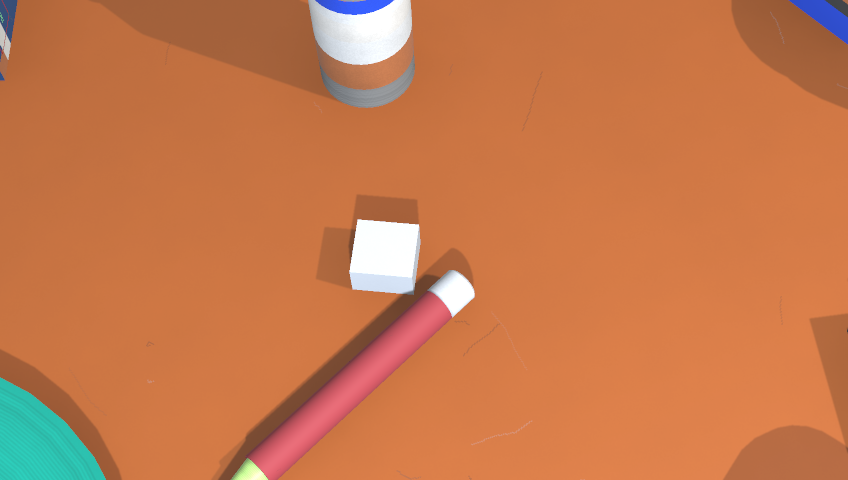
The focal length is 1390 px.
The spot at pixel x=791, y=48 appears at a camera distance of 65 cm.
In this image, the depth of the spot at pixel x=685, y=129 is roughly 63 cm.
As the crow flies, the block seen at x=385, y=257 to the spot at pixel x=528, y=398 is 8 cm.
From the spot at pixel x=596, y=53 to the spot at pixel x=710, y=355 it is 16 cm.
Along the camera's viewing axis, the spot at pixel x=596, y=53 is 66 cm out.
